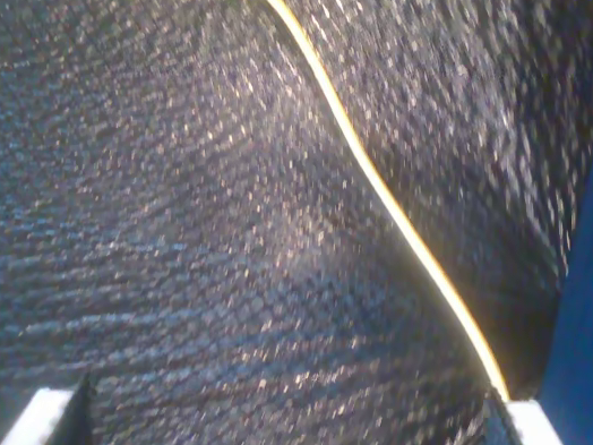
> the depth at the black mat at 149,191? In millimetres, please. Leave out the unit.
399
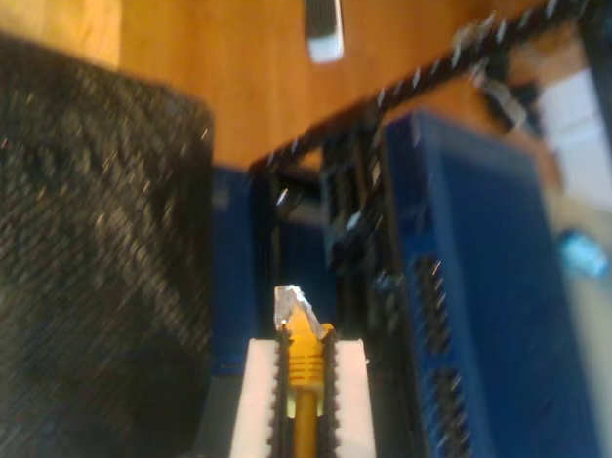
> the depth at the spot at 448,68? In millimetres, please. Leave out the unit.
533
